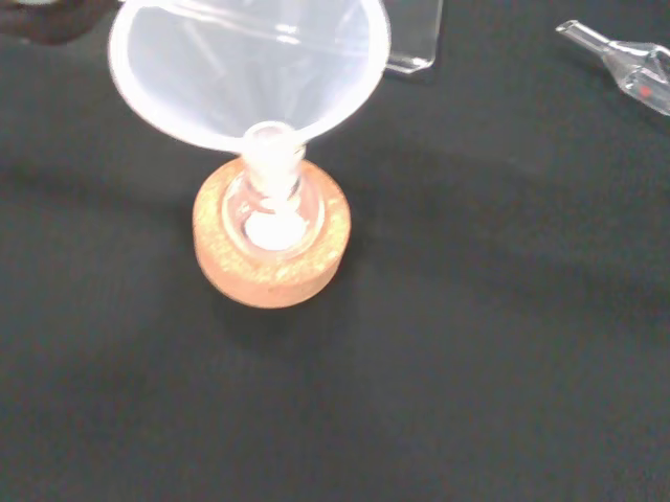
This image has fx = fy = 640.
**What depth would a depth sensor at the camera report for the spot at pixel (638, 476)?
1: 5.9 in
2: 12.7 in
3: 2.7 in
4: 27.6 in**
2

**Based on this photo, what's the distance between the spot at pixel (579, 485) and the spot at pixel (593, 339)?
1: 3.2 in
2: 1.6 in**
1

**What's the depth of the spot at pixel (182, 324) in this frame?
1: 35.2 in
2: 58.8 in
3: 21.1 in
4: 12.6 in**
4

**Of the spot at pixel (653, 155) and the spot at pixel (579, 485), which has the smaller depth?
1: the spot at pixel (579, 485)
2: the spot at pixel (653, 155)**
1

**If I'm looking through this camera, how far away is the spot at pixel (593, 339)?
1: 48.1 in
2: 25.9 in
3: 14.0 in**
3

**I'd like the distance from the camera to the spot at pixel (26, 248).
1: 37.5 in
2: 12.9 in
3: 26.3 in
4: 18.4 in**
2

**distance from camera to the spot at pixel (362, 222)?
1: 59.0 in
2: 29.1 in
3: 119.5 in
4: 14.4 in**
4

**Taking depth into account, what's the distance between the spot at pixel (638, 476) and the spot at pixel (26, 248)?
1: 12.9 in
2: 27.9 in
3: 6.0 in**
1

